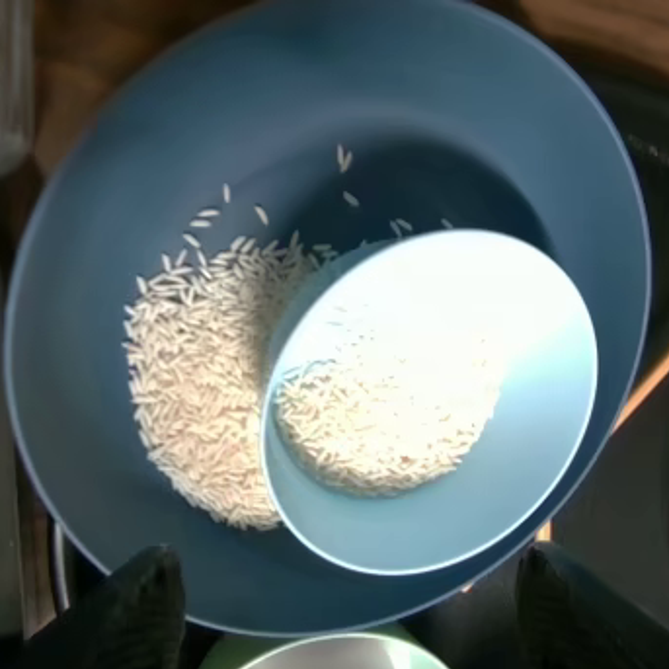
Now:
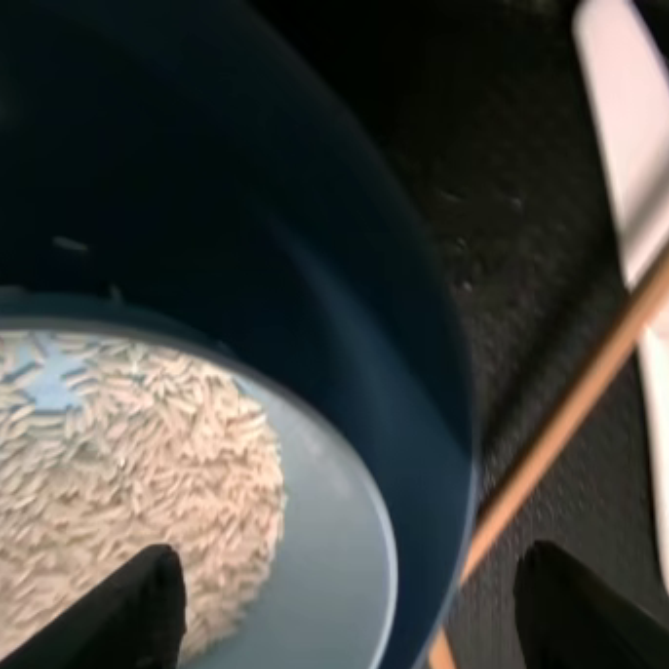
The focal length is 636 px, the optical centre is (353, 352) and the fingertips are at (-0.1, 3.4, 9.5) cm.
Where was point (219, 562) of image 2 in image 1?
[453, 425]
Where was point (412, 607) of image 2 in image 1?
[592, 433]
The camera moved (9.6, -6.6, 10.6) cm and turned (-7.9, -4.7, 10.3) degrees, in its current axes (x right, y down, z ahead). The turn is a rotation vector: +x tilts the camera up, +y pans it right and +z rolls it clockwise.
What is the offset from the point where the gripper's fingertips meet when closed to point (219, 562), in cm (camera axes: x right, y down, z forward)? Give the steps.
Match in image 1: (453, 425)
Lens distortion: small
Without the rotation = (453, 425) rotated by (7.9, 4.7, -10.3) degrees = (510, 314)
Shift in x = 510 − 219 = 291 px
Pixels from centre = 510 − 353 = 157 px
Depth = (focal length × move right − pixels from centre × move ahead) / shift = (636 × 9.6 − 157 × 10.6) / 291 = (6105.6 − 1664.2) / 291 = 4441.4 / 291 = 15.3 cm
Right of the camera = (x − centre x) × depth / focal length = (219 − 353) × 15.3 / 636 = -3.2 cm
Down from the camera = (y − centre y) × depth / focal length = (562 − 352) × 15.3 / 636 = 5.1 cm
Offset = (right, down, depth) − fingertips = (-3.2, 5.1, 15.3) − (-0.1, 3.4, 9.5) = (-3.1, 1.7, 5.8) cm
Between the fingers? no
